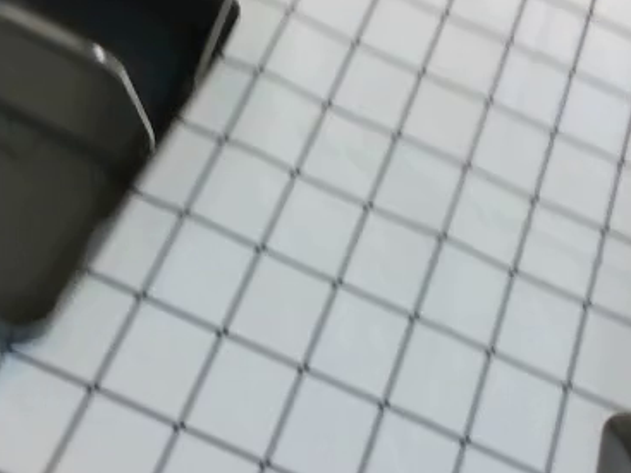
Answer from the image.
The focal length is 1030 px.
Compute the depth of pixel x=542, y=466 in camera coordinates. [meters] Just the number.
0.467
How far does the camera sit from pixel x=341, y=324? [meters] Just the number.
0.472
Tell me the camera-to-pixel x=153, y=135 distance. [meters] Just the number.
0.488
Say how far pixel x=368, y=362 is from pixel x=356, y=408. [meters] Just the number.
0.023
